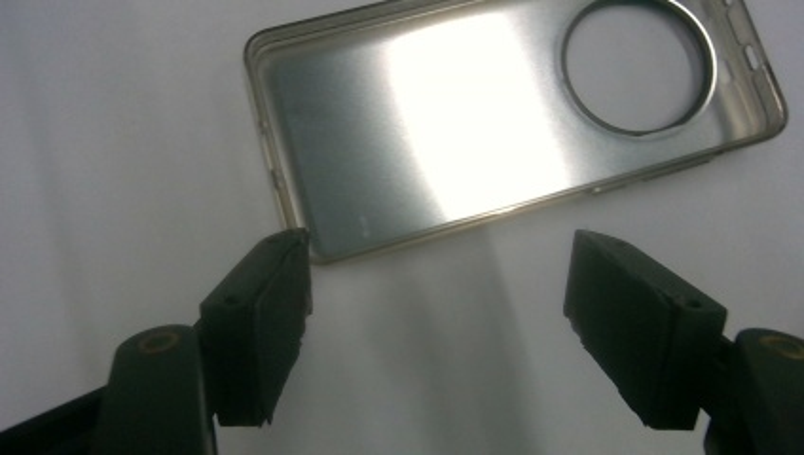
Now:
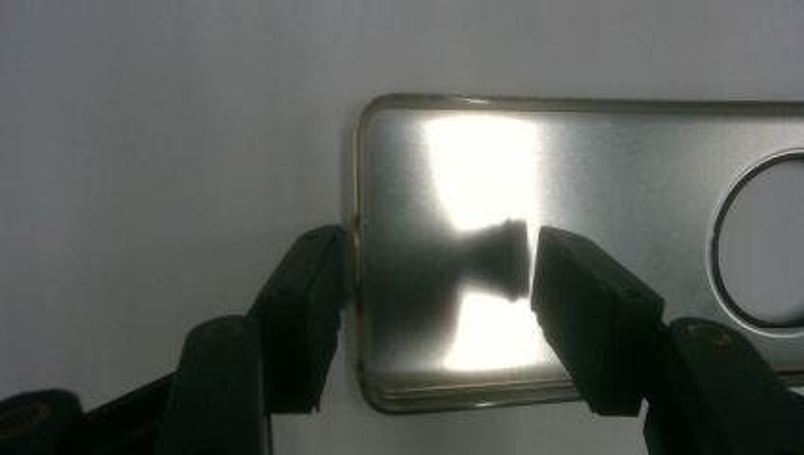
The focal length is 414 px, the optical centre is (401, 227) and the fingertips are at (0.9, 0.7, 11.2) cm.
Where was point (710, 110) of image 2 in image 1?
out of view
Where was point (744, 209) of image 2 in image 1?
[582, 55]
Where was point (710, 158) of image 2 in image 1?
[532, 23]
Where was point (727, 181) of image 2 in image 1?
[555, 36]
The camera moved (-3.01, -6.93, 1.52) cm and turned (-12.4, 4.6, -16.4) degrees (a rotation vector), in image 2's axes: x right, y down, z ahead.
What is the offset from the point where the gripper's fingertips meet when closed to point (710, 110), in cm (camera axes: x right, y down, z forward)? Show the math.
Same point in image 1: out of view, so can't triangulate
Estimated depth ≈ 11.9 cm
Right of the camera = (x - centre x) × depth / focal length = (710 - 401) × 11.9 / 414 = 8.9 cm
Down from the camera = (y - centre y) × depth / focal length = (110 - 227) × 11.9 / 414 = -3.4 cm
From the fingertips = (right, down, depth) - fingertips = (8.9, -3.4, 11.9) - (0.9, 0.7, 11.2) = (8.0, -4.1, 0.7) cm
Between the fingers? no
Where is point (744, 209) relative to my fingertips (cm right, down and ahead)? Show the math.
Same point in image 1: (582, 55)
Lens distortion: small
Without the rotation = (582, 55) rotated by (12.4, -4.6, 16.4) degrees = (617, 9)
Parallax in y = 9 - 209 = -200 px
Pixels from centre = 9 - 227 = -218 px
Depth = (focal length × move down - pixels from centre × move ahead) / parallax = (414 × (-6.93) - (-218) × 1.52) / (-200) = (-2869.02 - (-331.36)) / (-200) = -2537.66 / (-200) = 12.7 cm
Right of the camera ≈ 10.7 cm
Down from the camera ≈ -0.5 cm
From the fingertips = (right, down, depth) - fingertips = (10.7, -0.5, 12.7) - (0.9, 0.7, 11.2) = (9.8, -1.2, 1.5) cm
Between the fingers? no
